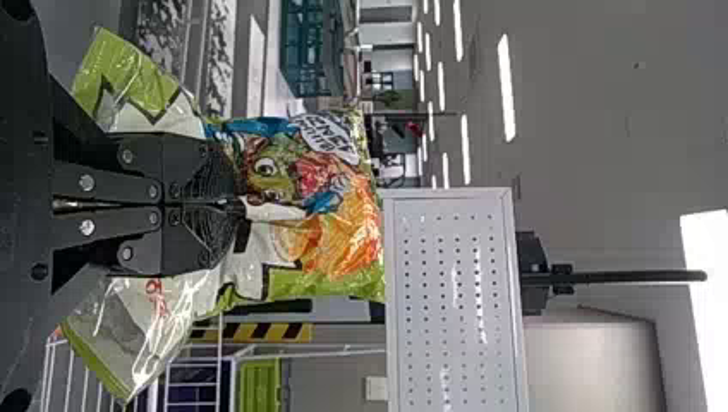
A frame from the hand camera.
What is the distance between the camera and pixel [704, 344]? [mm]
1674 millimetres
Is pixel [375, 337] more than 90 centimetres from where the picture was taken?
Yes
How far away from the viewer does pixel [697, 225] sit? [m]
1.706 metres
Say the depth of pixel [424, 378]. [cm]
53.4 centimetres
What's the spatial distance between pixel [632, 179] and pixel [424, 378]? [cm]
225.7 centimetres
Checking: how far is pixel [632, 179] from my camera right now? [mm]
2175 millimetres
